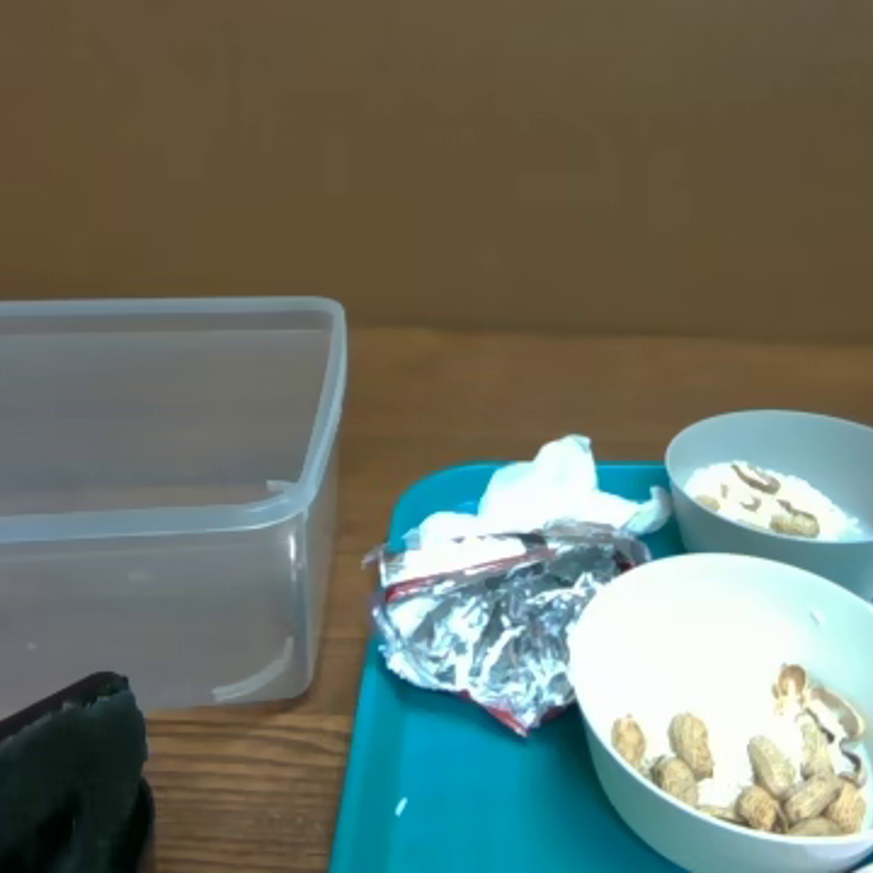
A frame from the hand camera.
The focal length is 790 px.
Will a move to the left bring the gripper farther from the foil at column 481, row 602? Nope.
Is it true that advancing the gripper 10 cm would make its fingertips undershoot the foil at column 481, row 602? Yep.
